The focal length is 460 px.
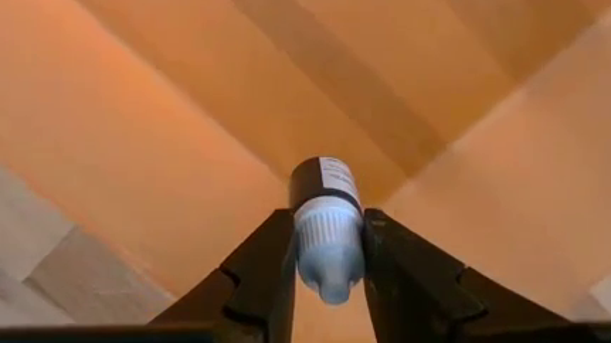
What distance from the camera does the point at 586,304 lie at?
178 mm

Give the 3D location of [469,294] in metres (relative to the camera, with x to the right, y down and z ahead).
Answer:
(0.023, 0.017, 0.067)

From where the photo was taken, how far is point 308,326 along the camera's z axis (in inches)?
7.17

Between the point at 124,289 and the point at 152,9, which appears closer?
the point at 152,9

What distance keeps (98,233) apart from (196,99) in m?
0.064

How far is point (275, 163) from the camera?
0.155 metres

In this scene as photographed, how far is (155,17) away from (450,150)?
0.337 ft

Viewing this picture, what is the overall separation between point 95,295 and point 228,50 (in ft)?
0.361

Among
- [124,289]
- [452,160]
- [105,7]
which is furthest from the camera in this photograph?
[124,289]

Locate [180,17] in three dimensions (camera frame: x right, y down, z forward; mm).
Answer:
(-38, -47, 135)

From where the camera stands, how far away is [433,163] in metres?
0.155

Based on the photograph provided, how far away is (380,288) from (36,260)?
0.142 meters

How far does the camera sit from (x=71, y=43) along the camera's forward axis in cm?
13.9

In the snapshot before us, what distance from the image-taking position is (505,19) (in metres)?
0.136

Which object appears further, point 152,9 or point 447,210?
point 447,210

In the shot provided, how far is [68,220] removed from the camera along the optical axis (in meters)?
0.164

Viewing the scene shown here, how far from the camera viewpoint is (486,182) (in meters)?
0.157

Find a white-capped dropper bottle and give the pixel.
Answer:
(323, 221)
